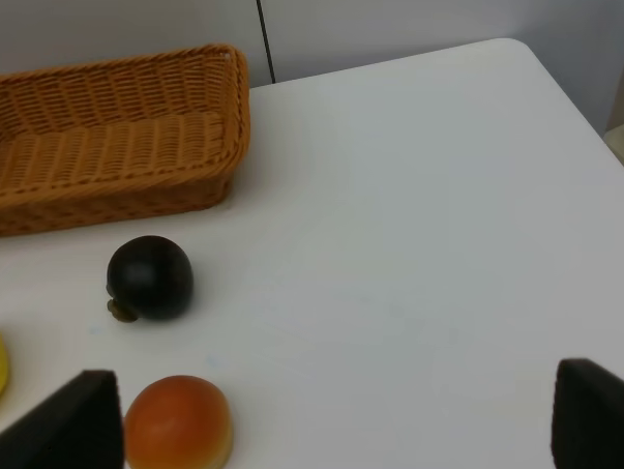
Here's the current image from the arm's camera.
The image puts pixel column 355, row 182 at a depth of 54.1 cm.
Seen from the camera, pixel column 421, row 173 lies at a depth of 53.7 cm.
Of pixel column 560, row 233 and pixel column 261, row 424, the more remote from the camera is pixel column 560, row 233.
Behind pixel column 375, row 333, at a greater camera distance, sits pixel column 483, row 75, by 18.3 cm.
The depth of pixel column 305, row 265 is 48.5 cm.
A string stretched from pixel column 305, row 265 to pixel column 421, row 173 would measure 13.6 cm.
